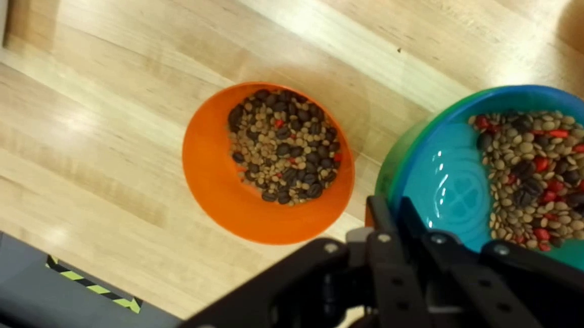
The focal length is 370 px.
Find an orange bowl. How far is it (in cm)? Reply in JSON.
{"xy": [268, 223], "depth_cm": 28.6}
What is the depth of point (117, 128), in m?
0.30
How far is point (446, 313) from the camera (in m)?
0.09
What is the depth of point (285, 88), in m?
0.23
